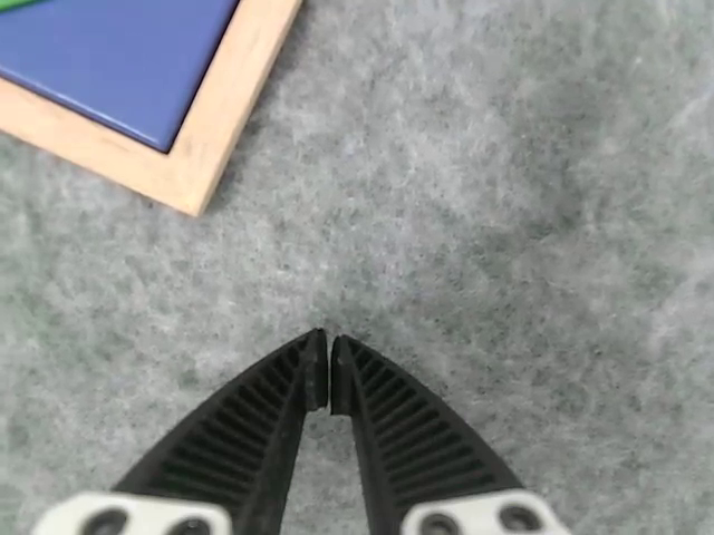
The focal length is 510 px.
Query: How far from the camera would you say the spot at (225, 240) is? Give it in inches. Return JSON.
Result: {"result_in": 4.8}
Query: The spot at (102, 125) vs the spot at (591, 95), which is nearer the lens? Return JSON.
Result: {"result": "spot at (102, 125)"}
Query: Is it the spot at (182, 124) or the spot at (248, 473) that's farther from the camera? Return JSON.
Result: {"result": "spot at (182, 124)"}
Query: Give the depth of the spot at (22, 275) relative to the camera. Give it in inches. Return JSON.
Result: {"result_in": 4.6}
Query: What's the distance from my viewpoint to the spot at (208, 221)? Give it in inches. Return JSON.
Result: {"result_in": 4.8}
Query: How far off is the spot at (208, 221) from the spot at (102, 125)? Give it in inches. Return JSON.
Result: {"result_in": 1.2}
Query: Length of the straight line joining the spot at (591, 95) and the spot at (248, 473)? Give it in inches. Return JSON.
Result: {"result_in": 4.8}
